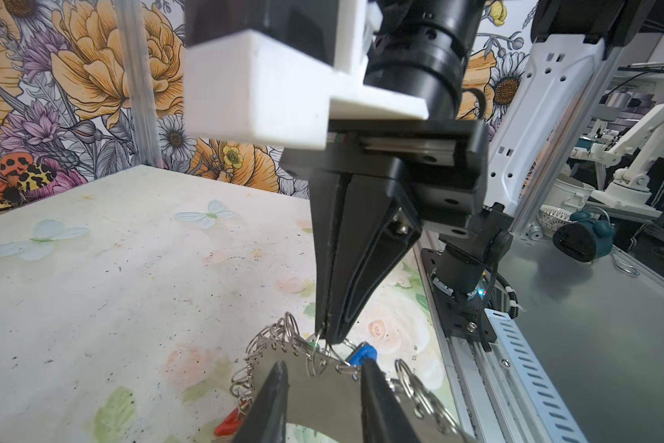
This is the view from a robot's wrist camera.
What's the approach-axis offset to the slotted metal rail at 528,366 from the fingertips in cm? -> approx. 15.9 centimeters
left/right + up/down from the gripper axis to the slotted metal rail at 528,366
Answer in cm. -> right 26.1 centimeters and down 21.0 centimeters
